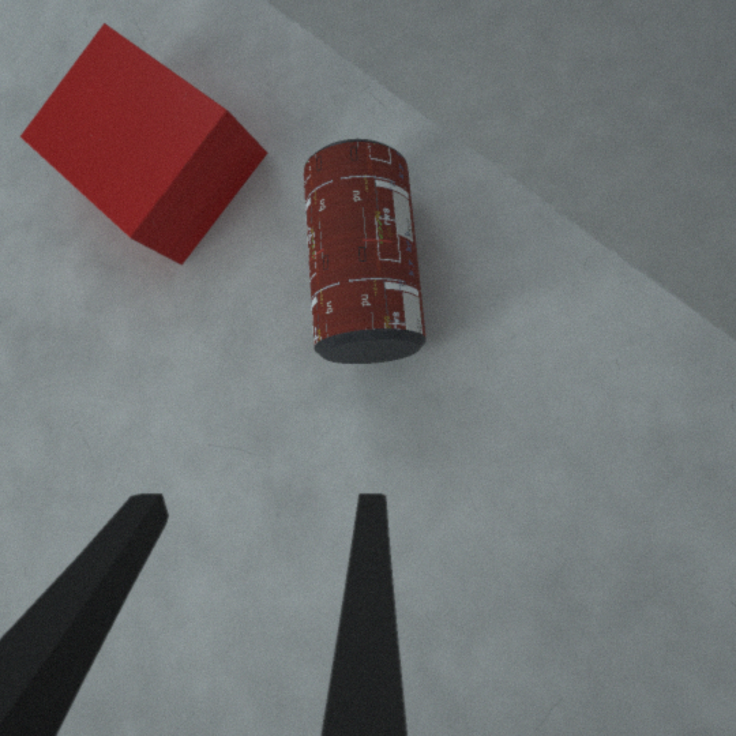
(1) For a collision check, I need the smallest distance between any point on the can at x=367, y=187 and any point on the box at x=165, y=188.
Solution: 7.2cm
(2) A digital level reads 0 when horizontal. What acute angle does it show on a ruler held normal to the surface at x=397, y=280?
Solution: 38 deg
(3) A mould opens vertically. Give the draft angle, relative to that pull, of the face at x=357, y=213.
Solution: 73 deg
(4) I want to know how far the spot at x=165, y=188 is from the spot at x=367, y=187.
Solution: 14.9cm
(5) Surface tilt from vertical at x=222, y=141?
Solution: 0 deg
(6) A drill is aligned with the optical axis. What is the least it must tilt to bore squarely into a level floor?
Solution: 23 deg
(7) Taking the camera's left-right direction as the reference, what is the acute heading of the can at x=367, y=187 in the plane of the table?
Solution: 85 deg
